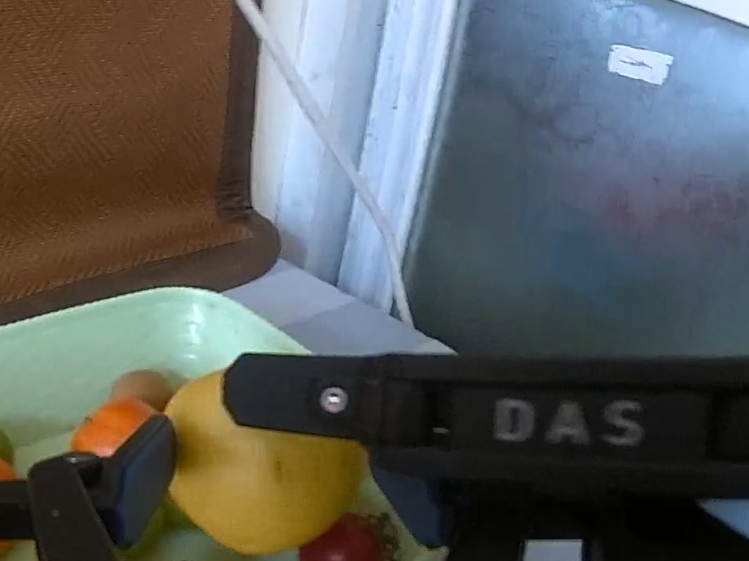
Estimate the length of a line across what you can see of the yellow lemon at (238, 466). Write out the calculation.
True size ≈ 4.4 cm
Edge pixels: (176, 433), (335, 519)
Size in pixels = √((335 − 176)² + (519 − 433)²) = 181 px
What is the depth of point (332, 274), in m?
0.55
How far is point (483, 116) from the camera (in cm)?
39.8
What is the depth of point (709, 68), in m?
0.27
